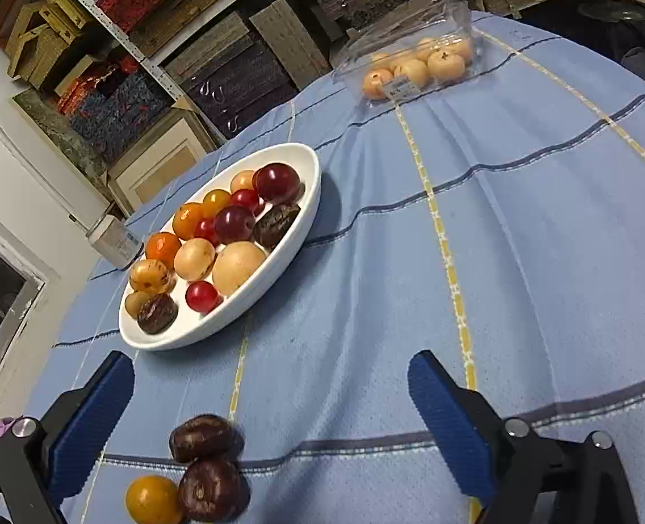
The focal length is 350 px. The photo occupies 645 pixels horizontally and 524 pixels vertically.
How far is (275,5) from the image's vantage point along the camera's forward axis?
1.027m

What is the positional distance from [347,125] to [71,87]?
5.431 ft

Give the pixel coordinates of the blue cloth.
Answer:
(531, 254)

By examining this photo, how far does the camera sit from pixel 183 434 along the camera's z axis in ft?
0.562

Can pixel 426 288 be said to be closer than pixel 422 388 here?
No

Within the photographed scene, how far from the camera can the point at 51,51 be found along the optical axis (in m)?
1.036

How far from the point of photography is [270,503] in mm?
150

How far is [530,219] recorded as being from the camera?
0.176m

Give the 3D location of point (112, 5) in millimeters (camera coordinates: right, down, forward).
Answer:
(-737, -975, 860)

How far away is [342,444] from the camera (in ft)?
0.513

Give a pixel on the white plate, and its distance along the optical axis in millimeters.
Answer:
(293, 243), 243 millimeters

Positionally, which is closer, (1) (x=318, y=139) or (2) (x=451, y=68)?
(2) (x=451, y=68)

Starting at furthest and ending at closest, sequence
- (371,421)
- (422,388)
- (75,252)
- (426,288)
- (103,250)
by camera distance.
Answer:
1. (75,252)
2. (103,250)
3. (426,288)
4. (371,421)
5. (422,388)

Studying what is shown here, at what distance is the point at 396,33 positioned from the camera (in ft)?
1.066

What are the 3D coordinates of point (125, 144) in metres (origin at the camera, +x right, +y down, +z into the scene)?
(-0.951, -0.588, 1.451)

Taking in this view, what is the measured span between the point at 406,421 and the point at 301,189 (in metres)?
0.234

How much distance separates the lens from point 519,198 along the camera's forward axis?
7.46 inches

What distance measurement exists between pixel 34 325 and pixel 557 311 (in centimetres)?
158.9

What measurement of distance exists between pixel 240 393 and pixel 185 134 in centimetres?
132.2
